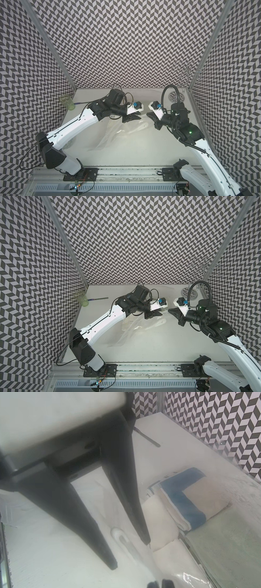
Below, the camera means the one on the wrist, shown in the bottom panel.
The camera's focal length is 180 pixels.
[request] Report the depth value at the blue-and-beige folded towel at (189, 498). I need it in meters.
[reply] About 0.509 m.
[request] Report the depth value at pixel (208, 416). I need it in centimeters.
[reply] About 62.3 cm.
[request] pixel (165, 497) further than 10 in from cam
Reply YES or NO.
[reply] YES.
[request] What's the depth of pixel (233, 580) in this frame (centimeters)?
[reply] About 36.6 cm.
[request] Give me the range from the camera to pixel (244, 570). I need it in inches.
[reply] About 15.0 in.
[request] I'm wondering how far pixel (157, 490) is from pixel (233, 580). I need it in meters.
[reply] About 0.274 m.
